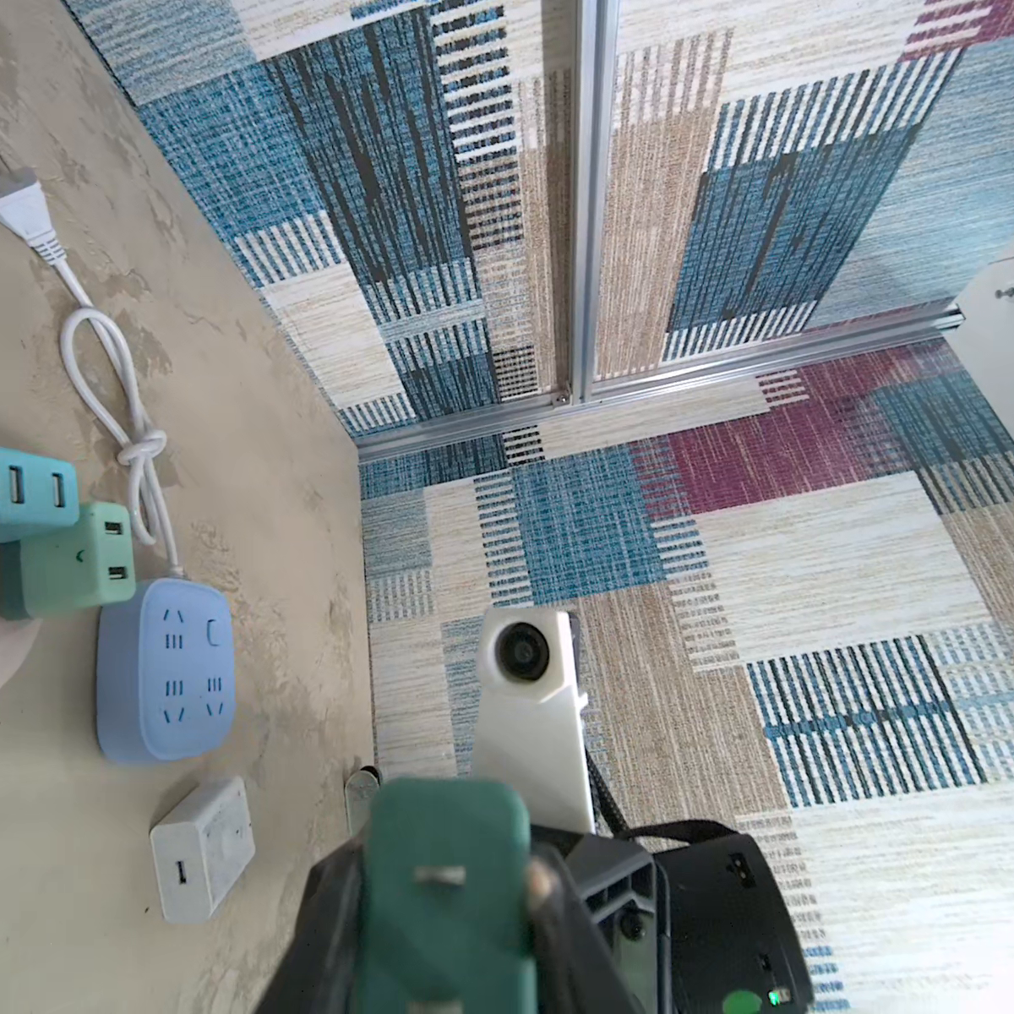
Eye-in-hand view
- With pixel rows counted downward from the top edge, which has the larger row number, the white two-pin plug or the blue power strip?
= the blue power strip
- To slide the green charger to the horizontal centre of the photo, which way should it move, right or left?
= right
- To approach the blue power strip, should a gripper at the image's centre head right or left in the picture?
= left
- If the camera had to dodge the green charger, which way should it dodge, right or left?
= right
